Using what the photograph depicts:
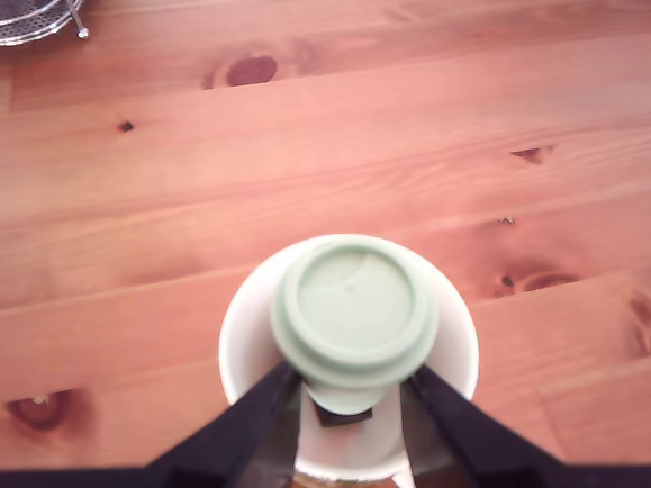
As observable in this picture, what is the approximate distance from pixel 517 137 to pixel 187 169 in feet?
0.679

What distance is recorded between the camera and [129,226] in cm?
27.9

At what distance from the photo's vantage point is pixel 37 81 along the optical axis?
13.36 inches

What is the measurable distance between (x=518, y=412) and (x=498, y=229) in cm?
10.2

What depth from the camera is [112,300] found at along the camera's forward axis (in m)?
0.254

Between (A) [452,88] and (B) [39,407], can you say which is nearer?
(B) [39,407]

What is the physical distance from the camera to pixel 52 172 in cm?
29.8

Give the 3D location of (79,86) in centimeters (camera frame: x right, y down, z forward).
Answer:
(-16.1, -10.4, 33.8)

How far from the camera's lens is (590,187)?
305mm

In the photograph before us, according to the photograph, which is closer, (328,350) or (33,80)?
(328,350)

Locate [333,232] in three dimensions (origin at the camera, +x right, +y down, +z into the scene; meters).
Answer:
(0.004, -0.007, 0.281)

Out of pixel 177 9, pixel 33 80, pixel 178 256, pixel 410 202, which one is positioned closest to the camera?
pixel 178 256

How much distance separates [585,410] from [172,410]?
0.188m

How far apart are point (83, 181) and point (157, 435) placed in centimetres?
15.5

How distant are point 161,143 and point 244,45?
106 mm

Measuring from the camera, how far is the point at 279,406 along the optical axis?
0.322ft

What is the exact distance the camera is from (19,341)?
0.242 metres

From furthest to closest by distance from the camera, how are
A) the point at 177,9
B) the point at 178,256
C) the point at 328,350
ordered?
the point at 177,9, the point at 178,256, the point at 328,350

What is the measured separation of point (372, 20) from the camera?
389 mm

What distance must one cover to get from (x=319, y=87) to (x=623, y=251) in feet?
0.693

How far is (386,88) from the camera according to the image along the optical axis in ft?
1.141

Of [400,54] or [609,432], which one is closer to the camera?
[609,432]

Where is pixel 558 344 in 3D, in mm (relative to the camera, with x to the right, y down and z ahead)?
(115, 50, 249)
